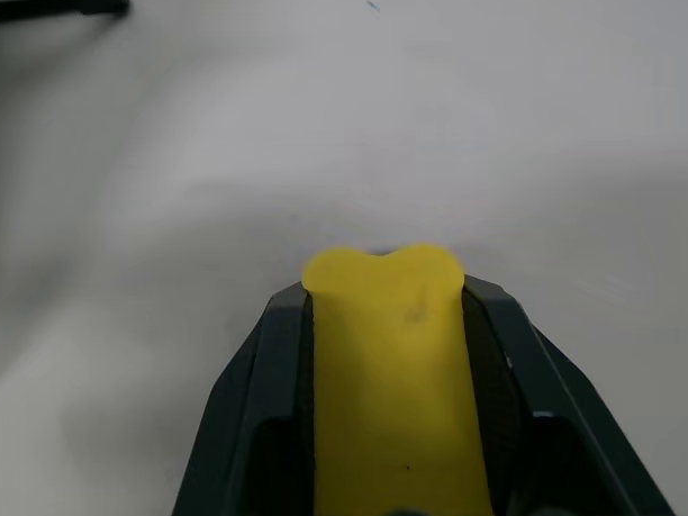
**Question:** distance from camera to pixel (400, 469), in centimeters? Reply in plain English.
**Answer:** The depth is 7.4 cm.

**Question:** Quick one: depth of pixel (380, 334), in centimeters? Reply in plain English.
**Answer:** Roughly 8.5 cm from the viewpoint.

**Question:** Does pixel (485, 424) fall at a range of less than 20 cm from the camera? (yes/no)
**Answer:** Yes.

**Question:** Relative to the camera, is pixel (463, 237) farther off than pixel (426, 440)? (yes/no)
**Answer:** Yes.

